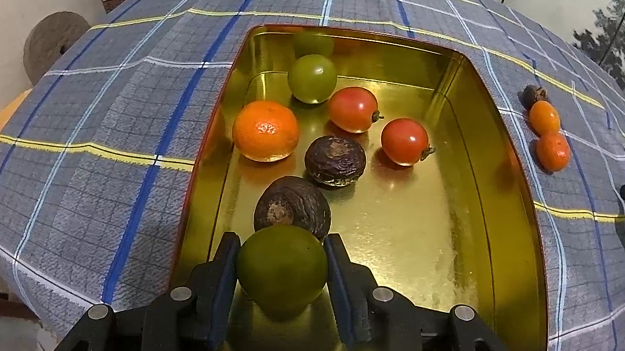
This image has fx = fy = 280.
Answer right or left: where is the mandarin relative to the gold tin at (502, 187) in the photo? Answer in JSON.
Answer: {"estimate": "left"}
Which vertical direction in the frame gets the gold tin at (502, 187) over to the smaller green fruit at (312, 79)? Answer in JSON.
Answer: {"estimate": "up"}
quick one: does the smaller green fruit at (312, 79) move right or left to get to the gold tin at (502, 187)? Answer in JSON.
Answer: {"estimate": "right"}
with the mandarin as reference, is the wrinkled dark fruit at (292, 208) up or down in the image
Answer in JSON.
Answer: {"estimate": "down"}
